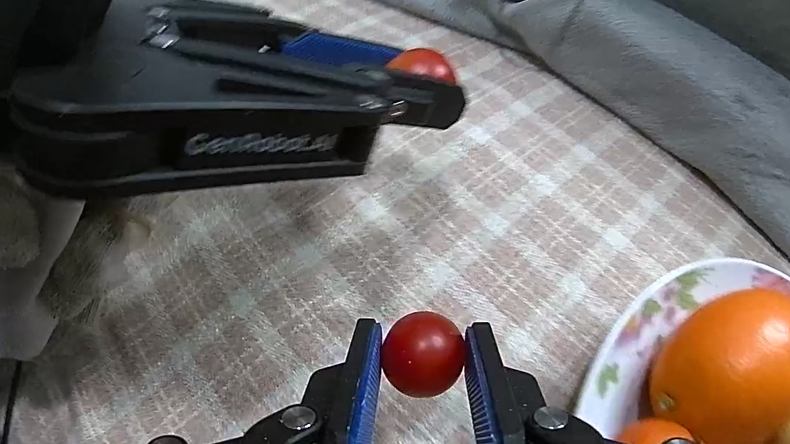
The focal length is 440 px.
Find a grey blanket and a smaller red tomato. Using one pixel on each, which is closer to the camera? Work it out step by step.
Grey blanket: at (732, 9), depth ~ 19.9 cm
Smaller red tomato: at (423, 347), depth ~ 11.2 cm
Comparison: 11.2 < 19.9
Answer: smaller red tomato
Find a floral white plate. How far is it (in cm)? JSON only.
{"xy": [610, 402], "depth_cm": 14.2}
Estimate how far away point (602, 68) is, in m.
0.250
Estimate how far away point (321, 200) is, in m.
0.223
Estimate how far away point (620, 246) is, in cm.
21.0
